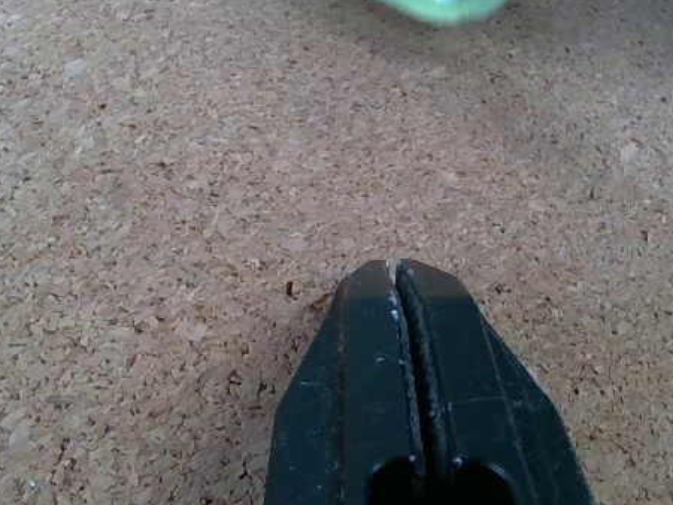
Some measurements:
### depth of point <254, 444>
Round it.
About 9cm.

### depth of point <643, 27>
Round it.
About 17cm.

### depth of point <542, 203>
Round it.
About 13cm.

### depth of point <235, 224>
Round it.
About 11cm.

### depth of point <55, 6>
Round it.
About 14cm.

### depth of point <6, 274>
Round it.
About 10cm.

